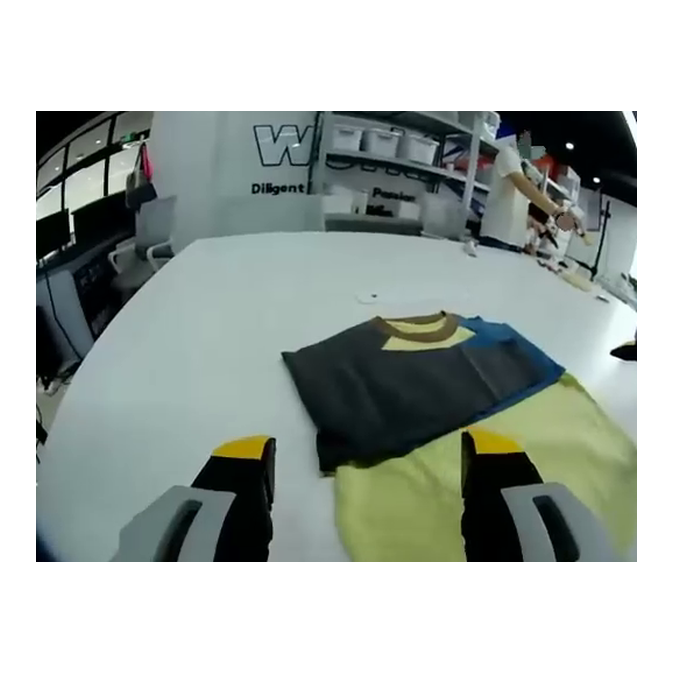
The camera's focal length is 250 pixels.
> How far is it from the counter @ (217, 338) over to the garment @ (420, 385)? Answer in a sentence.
My estimate is 9.7 inches.
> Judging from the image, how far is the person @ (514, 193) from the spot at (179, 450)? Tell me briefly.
approx 63.8 inches
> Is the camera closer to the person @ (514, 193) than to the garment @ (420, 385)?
no
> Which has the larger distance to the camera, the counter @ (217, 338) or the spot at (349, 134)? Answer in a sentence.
I think the spot at (349, 134).
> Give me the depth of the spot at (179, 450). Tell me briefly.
Roughly 6.3 inches from the viewpoint.
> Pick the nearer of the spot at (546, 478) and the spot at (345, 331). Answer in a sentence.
The spot at (546, 478) is the nearer one.
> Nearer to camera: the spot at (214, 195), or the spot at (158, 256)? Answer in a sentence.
The nearer one is the spot at (158, 256).
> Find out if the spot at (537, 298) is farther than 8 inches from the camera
yes
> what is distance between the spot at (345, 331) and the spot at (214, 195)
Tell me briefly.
Straight line: 90.8 inches.
